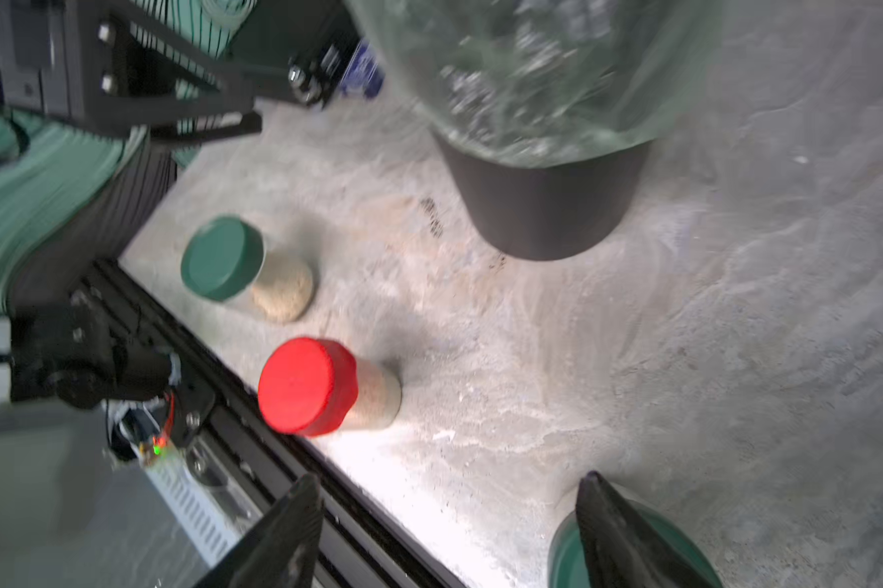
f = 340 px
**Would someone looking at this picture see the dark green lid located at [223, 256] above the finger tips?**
Yes.

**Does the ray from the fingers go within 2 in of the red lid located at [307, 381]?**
No

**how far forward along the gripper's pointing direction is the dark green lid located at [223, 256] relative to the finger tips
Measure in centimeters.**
24 cm along the approach axis.

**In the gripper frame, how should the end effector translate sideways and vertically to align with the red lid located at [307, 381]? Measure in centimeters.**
Shift 10 cm left and 7 cm down.

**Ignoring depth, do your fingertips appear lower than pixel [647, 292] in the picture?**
Yes.

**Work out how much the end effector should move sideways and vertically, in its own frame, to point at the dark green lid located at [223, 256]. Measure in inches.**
It's 8 in left and 1 in down.

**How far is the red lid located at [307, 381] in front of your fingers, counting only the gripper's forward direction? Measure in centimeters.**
Approximately 13 cm.

